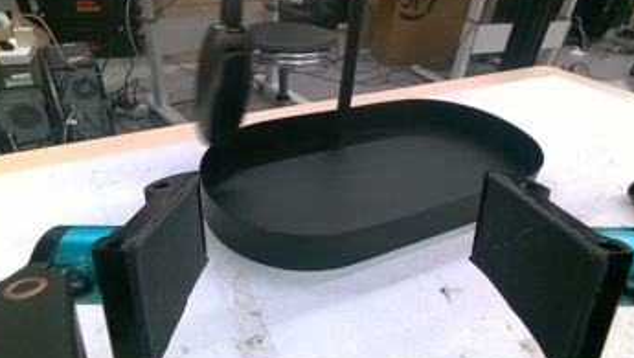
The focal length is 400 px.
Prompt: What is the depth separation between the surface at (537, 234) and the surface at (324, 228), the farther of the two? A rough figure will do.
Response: The surface at (324, 228) is farther by 0.2 metres.

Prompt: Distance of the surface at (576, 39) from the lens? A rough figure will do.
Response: It's roughly 3.6 metres from the lens.

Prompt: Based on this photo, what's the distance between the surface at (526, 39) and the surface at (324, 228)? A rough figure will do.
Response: It's about 1.4 metres.

